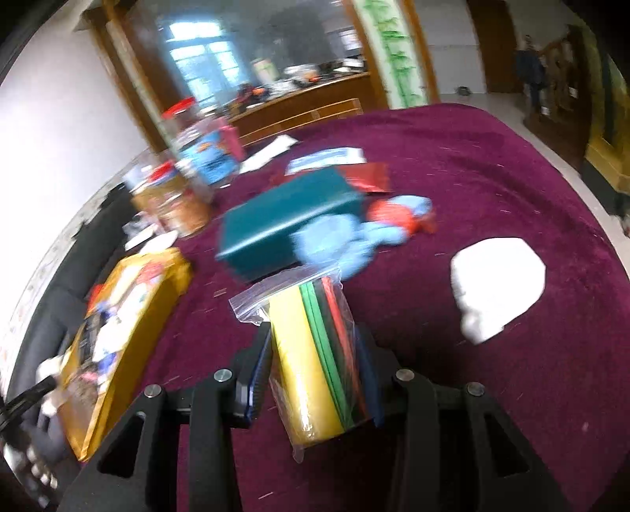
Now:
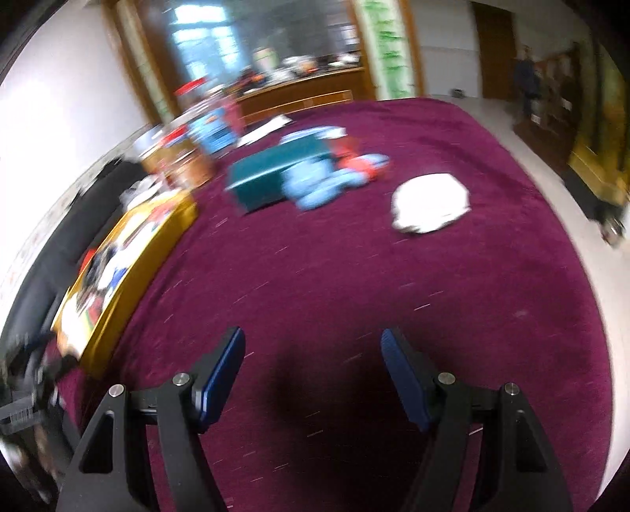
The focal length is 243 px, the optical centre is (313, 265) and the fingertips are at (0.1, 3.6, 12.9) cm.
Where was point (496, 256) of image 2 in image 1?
[576, 352]
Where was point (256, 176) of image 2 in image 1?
[256, 239]
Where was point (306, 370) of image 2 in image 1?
out of view
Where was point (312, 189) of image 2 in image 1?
[336, 258]
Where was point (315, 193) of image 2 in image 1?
[341, 262]
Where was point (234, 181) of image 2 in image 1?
[229, 245]
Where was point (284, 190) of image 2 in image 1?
[298, 253]
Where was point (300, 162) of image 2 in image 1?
[316, 216]
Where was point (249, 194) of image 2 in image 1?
[250, 261]
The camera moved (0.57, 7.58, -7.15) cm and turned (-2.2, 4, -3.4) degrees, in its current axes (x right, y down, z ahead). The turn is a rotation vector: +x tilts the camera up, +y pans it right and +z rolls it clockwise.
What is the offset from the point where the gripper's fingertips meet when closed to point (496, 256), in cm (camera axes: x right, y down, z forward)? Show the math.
Same point in image 1: (576, 352)
Lens distortion: too large to triangulate
Depth ~ 17.7 cm
Right of the camera ~ 16.8 cm
Down from the camera ~ -0.8 cm
From the fingertips = (right, down, depth) - fingertips = (16.8, -0.8, 17.7) - (0.1, 3.6, 12.9) = (16.7, -4.4, 4.8) cm
Would the fingertips close on that exact spot? no
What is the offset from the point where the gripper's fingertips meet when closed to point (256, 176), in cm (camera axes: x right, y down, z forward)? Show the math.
Same point in image 1: (256, 239)
Lens distortion: too large to triangulate
Depth ~ 28.4 cm
Right of the camera ~ -7.1 cm
Down from the camera ~ -11.2 cm
From the fingertips = (right, down, depth) - fingertips = (-7.1, -11.2, 28.4) - (0.1, 3.6, 12.9) = (-7.2, -14.8, 15.5) cm
Would the fingertips close on that exact spot? no
